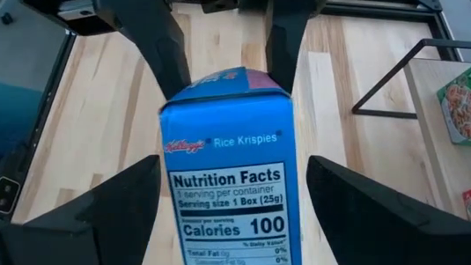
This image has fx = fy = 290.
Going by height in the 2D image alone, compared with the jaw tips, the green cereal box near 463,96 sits higher.
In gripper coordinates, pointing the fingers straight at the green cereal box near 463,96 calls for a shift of 26.8 centimeters to the right and 2.9 centimeters down.
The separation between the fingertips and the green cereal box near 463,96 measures 33.9 centimeters.
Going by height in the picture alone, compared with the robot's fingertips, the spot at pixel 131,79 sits higher.
